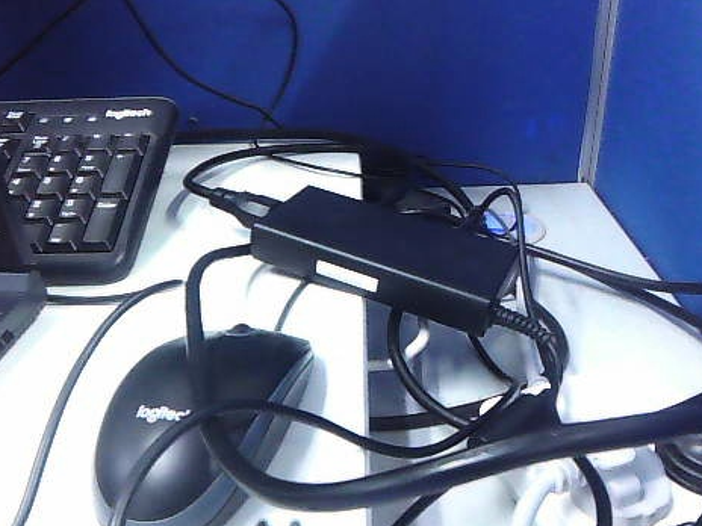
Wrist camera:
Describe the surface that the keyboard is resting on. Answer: The keyboard is resting on a white desktop.
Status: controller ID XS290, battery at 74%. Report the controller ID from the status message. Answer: XS290
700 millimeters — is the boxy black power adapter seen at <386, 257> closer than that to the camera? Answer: yes
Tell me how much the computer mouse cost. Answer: I can't tell what the mouse cost from a photo.
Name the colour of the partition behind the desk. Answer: The partition is blue.
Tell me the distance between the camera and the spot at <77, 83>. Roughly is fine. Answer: 567 millimeters
